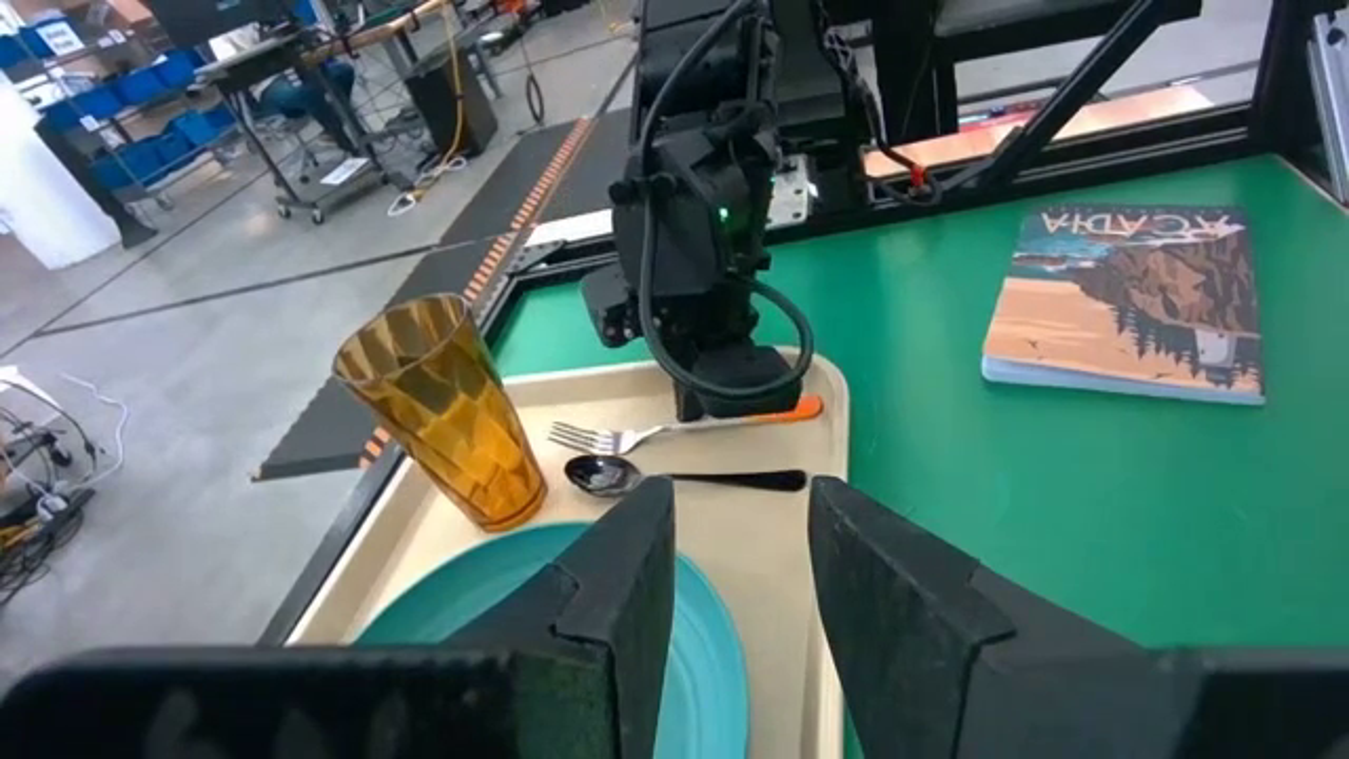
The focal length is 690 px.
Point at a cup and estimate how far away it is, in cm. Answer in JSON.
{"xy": [414, 367], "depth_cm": 41.7}
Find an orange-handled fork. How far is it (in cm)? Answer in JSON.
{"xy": [593, 441], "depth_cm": 54.9}
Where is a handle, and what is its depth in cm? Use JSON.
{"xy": [785, 481], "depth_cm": 45.8}
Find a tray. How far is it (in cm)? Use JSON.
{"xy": [743, 526], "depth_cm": 44.3}
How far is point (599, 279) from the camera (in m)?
0.45
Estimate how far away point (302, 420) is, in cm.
259.8
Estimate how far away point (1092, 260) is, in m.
0.52
